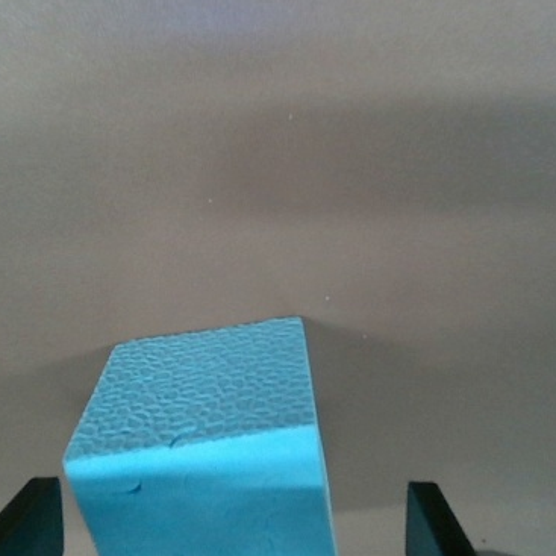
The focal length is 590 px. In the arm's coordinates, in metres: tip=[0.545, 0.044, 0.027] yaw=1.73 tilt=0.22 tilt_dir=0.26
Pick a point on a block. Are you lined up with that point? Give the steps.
Block: at (206, 499)
Where the gripper would land: (239, 494)
Error right in the image ≈ -0.006 m
Error up in the image ≈ 0.019 m
Image right, in the arm's axes = (cos(yaw), sin(yaw)) = (cos(1.73), sin(1.73)) = (-0.159, 0.987)
Image up, in the arm's axes = (-sin(yaw), cos(yaw)) = (-0.987, -0.159)
Move = error right * image right + error up * image up = -0.006 * (-0.159, 0.987) + 0.019 * (-0.987, -0.159) = (-0.018, -0.009) m
Goal = tip + move = (0.545, 0.044) + (-0.018, -0.009) = (0.527, 0.035) m
Distance to move = sqrt((-0.018)^2 + (-0.009)^2) = 0.02012 m
Lined up (within 0.02 m)? 0.02012 >= 0.02, so no
